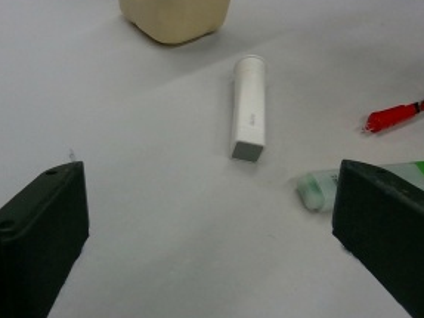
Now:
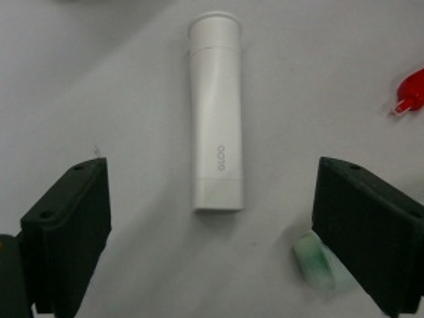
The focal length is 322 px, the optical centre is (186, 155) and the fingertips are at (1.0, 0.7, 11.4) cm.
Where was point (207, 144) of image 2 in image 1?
[244, 112]
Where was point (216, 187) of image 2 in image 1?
[248, 132]
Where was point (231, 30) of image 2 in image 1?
[261, 66]
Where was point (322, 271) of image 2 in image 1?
[315, 192]
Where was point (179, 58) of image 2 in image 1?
[226, 84]
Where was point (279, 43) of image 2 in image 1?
[289, 87]
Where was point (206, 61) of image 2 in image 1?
[245, 76]
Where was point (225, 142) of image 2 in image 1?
[255, 113]
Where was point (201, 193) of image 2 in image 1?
[239, 133]
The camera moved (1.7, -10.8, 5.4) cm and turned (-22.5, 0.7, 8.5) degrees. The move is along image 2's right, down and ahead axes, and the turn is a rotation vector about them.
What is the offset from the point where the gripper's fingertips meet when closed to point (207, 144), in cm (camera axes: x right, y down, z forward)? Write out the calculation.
Same point in image 1: (244, 112)
Lens distortion: small
Corrected for the turn = (244, 112) rotated by (22.5, -0.7, -8.5) degrees = (230, -41)
Disparity in y = -41 - 144 = -185 px
Pixels from centre = -41 - 155 = -196 px
Depth = (focal length · move down - pixels from centre · move ahead) / disparity = (322 · (-10.8) - (-196) · 5.4) / (-185) = (-3477.6 - (-1058.4)) / (-185) = -2419.2 / (-185) = 13.1 cm
Right of the camera = (x - centre x) · depth / focal length = (207 - 186) · 13.1 / 322 = 0.9 cm
Down from the camera = (y - centre y) · depth / focal length = (144 - 155) · 13.1 / 322 = -0.4 cm
From the fingertips = (right, down, depth) - fingertips = (0.9, -0.4, 13.1) - (1.0, 0.7, 11.4) = (-0.1, -1.1, 1.7) cm
Is that point where the fingertips would close? no
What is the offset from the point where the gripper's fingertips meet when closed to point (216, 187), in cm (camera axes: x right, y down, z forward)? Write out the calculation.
Same point in image 1: (248, 132)
Lens distortion: small
Corrected for the turn = (248, 132) rotated by (22.5, -0.7, -8.5) degrees = (236, -16)
Disparity in y = -16 - 187 = -203 px
Pixels from centre = -16 - 155 = -171 px
Depth = (focal length · move down - pixels from centre · move ahead) / disparity = (322 · (-10.8) - (-171) · 5.4) / (-203) = (-3477.6 - (-923.4)) / (-203) = -2554.2 / (-203) = 12.6 cm
Right of the camera = (x - centre x) · depth / focal length = (216 - 186) · 12.6 / 322 = 1.2 cm
Down from the camera = (y - centre y) · depth / focal length = (187 - 155) · 12.6 / 322 = 1.3 cm
From the fingertips = (right, down, depth) - fingertips = (1.2, 1.3, 12.6) - (1.0, 0.7, 11.4) = (0.2, 0.6, 1.2) cm
Is that point where the fingertips would close? maybe
